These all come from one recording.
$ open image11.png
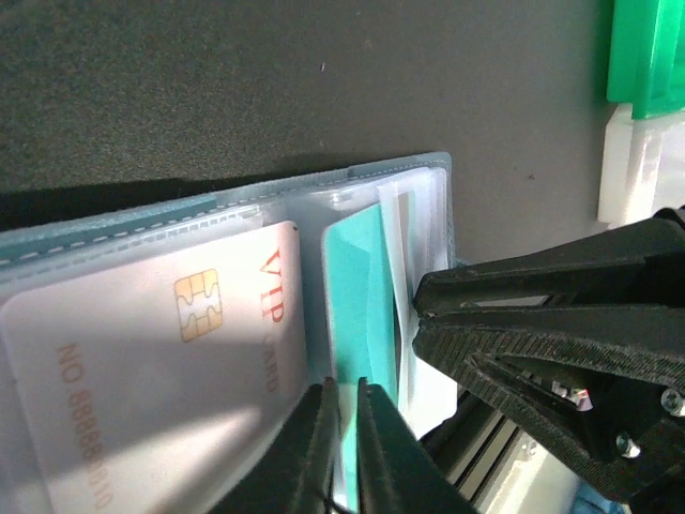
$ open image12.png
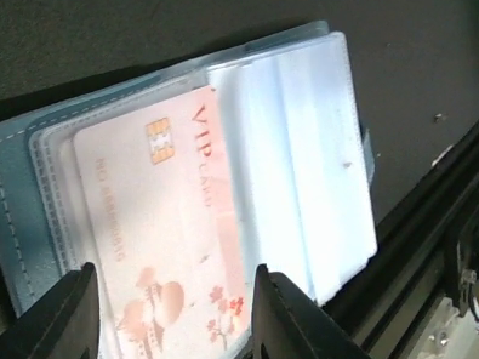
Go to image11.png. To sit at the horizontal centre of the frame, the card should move right.
